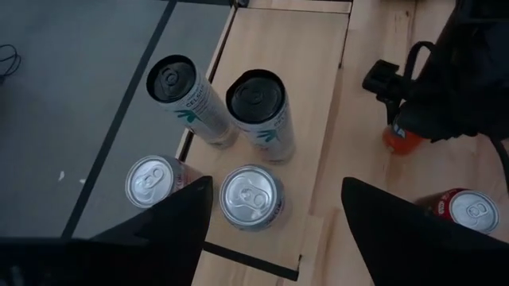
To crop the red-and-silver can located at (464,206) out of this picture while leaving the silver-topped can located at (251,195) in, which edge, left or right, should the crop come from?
right

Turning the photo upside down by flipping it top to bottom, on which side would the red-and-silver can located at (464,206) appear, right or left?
right

